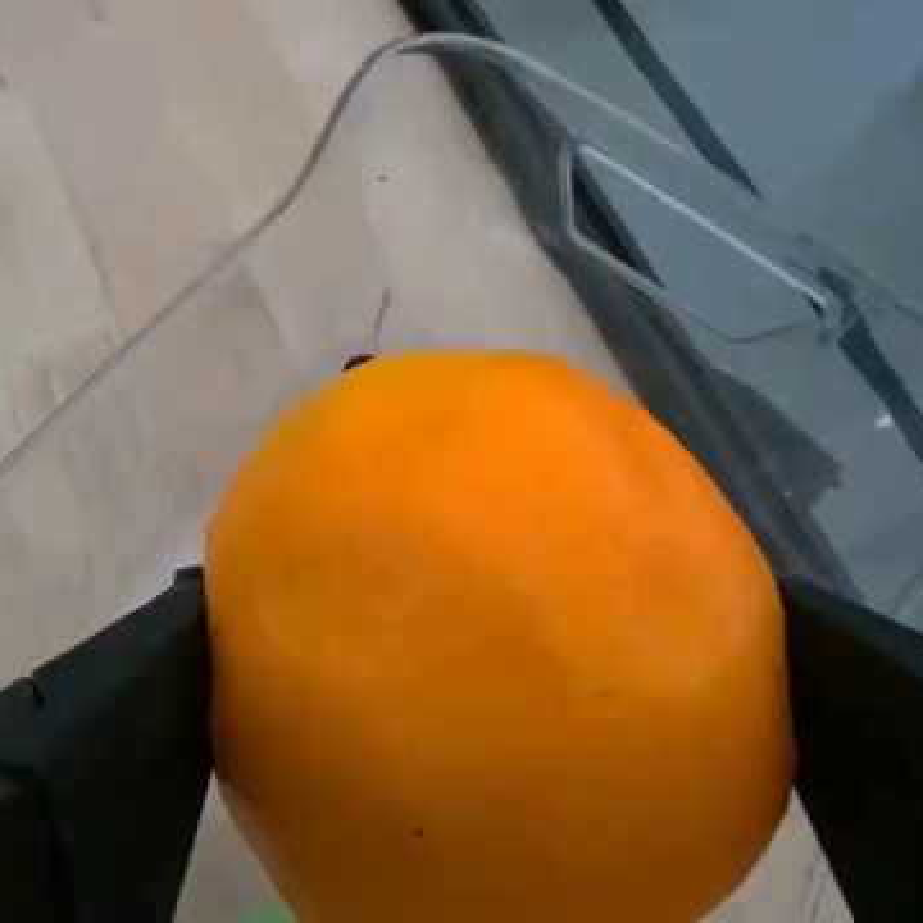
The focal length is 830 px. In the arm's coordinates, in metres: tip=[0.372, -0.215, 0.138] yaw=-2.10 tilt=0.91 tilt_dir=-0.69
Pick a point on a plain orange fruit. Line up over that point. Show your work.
Plain orange fruit: at (498, 637)
Going straight down, the gripper lands at: (487, 603)
Error right in the image: about -0.008 m
Error up in the image: about -0.014 m
Image right, in the arm's axes = (cos(yaw), sin(yaw)) = (cos(-2.10), sin(-2.10)) = (-0.505, -0.863)
Image up, in the arm's axes = (-sin(yaw), cos(yaw)) = (0.863, -0.505)
Move = error right * image right + error up * image up = -0.008 * (-0.505, -0.863) + (-0.014) * (0.863, -0.505) = (-0.008, 0.014) m
Goal = tip + move = (0.372, -0.215) + (-0.008, 0.014) = (0.364, -0.201) m
Distance to move = sqrt((-0.008)^2 + 0.014^2) = 0.016 m
Already lined up (within 0.02 m)? 0.016 < 0.02, so yes
